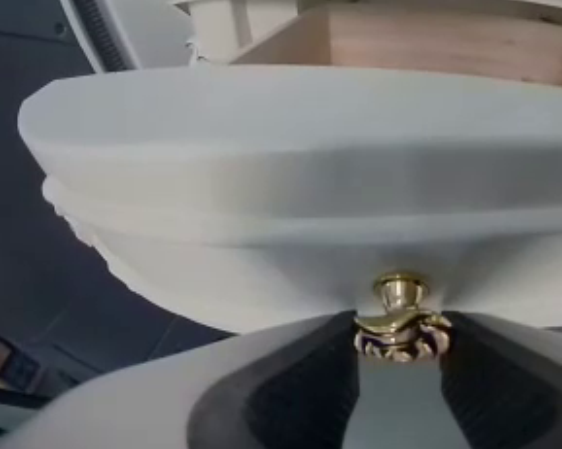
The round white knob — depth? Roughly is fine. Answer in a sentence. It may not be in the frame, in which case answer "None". None
Check whether the camera can see a brass knob. True or false? True.
